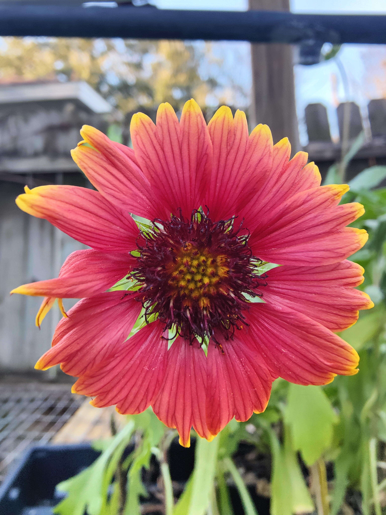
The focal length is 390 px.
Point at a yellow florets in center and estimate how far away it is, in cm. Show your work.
Position in the image: (198, 275)
Opposite edges: (174, 257), (225, 294)
Apparent size = sqrt((225 - 174)**2 + (294 - 257)**2) = 63 px
Physical size ~ 1.5 cm
Distance = focal length * physical size / apparent size = 390 * 1.5 / 63 = 9.3 cm
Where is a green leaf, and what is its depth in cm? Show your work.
Position in the image: (309, 421)
Opposite edges: (304, 386), (315, 460)
Apparent size = sqrt((315 - 304)**2 + (460 - 386)**2) = 75 px
Physical size ~ 2.5 cm
Distance = focal length * physical size / apparent size = 390 * 2.5 / 75 = 13.0 cm
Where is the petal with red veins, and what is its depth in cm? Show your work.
Position in the image: (82, 216)
Opposite edges: (19, 195), (136, 238)
Apparent size = sqrt((136 - 19)**2 + (238 - 195)**2) = 125 px
Physical size ~ 2.4 cm
Distance = focal length * physical size / apparent size = 390 * 2.4 / 125 = 7.5 cm
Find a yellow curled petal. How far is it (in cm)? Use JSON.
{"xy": [44, 309], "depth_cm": 7.8}
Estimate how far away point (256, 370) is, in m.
0.082
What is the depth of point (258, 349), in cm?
8.4
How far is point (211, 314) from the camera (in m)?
0.093
